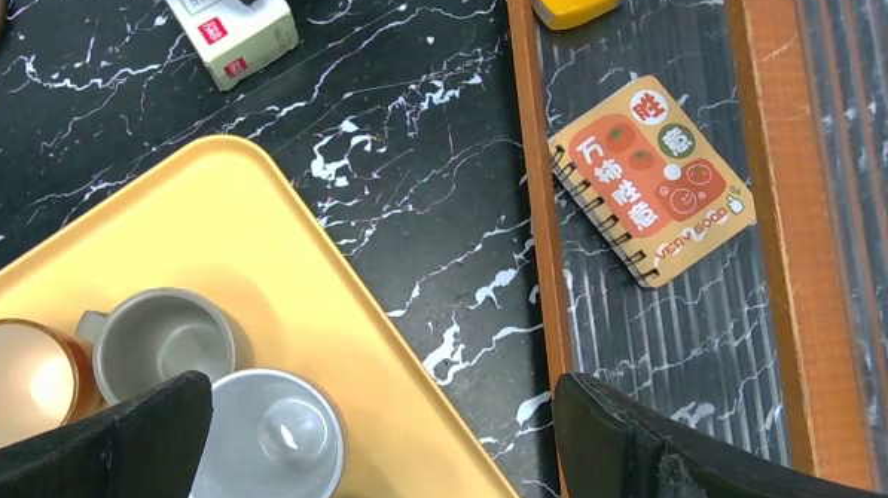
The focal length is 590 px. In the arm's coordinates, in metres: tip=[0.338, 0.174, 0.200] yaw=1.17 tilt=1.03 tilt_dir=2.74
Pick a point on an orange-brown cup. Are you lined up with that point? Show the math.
Orange-brown cup: pixel (14, 381)
Where the gripper would land if lowered straight down: (385, 395)
Gap right in the picture ≈ -0.186 m
Gap up in the picture ≈ 0.005 m
Picture right, in the arm's axes = (cos(yaw), sin(yaw)) = (cos(1.17), sin(1.17)) = (0.390, 0.921)
Picture up, in the arm's axes = (-sin(yaw), cos(yaw)) = (-0.921, 0.390)
Move = gap right × picture right + gap up × picture up = -0.186 × (0.390, 0.921) + 0.005 × (-0.921, 0.390) = (-0.077, -0.169) m
New position = tip + move = (0.338, 0.174) + (-0.077, -0.169) = (0.261, 0.005) m
Length of the move = √((-0.077)² + (-0.169)²) = 0.186 m
Lined up (within 0.02 m)? 0.186 ≥ 0.02, so no
